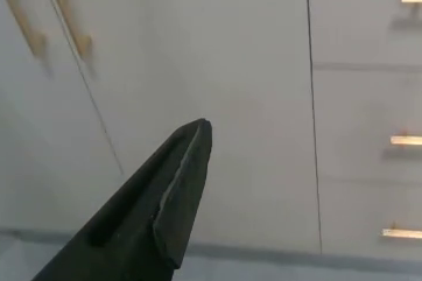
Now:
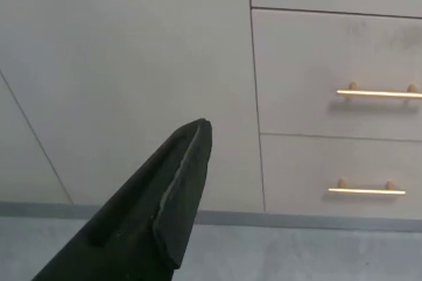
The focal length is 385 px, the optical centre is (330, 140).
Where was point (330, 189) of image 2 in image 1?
[384, 231]
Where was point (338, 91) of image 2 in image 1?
[392, 138]
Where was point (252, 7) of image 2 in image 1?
[313, 64]
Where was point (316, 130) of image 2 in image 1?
[371, 174]
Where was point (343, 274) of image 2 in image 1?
out of view
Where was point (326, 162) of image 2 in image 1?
[381, 206]
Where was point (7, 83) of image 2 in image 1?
[106, 134]
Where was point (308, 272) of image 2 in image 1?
out of view
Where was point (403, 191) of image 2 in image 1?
out of view
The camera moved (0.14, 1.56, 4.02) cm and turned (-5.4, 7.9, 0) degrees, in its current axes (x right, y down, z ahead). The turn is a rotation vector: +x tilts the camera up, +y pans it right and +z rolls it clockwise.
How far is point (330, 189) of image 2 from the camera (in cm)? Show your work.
Same point in image 1: (384, 231)
Lens distortion: small
With the camera's turn undone = (384, 231) rotated by (5.4, -7.9, 0) degrees = (330, 193)
Parallax in y = 193 − 189 = 4 px, too small to triangulate
Estimated depth ≈ 78.5 cm
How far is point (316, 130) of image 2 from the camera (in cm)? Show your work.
Same point in image 1: (371, 174)
Lens distortion: small
With the camera's turn undone = (371, 174) rotated by (5.4, -7.9, 0) degrees = (318, 137)
Parallax in y = 137 − 130 = 7 px, too small to triangulate
Estimated depth ≈ 69.4 cm
